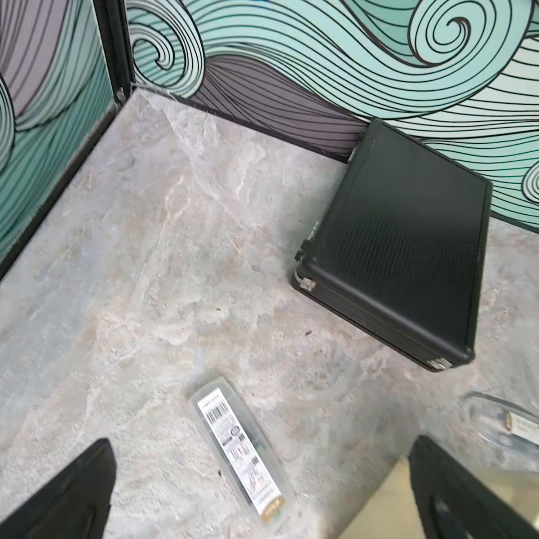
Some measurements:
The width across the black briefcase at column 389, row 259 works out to 204 millimeters.
